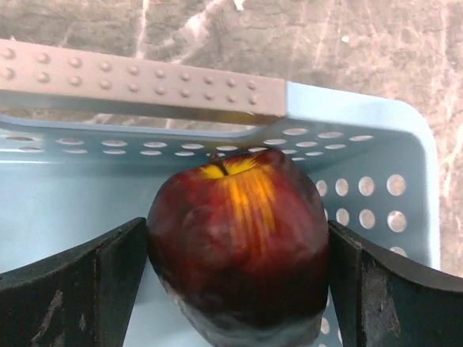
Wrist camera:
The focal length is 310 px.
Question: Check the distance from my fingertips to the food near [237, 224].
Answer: approx. 50 millimetres

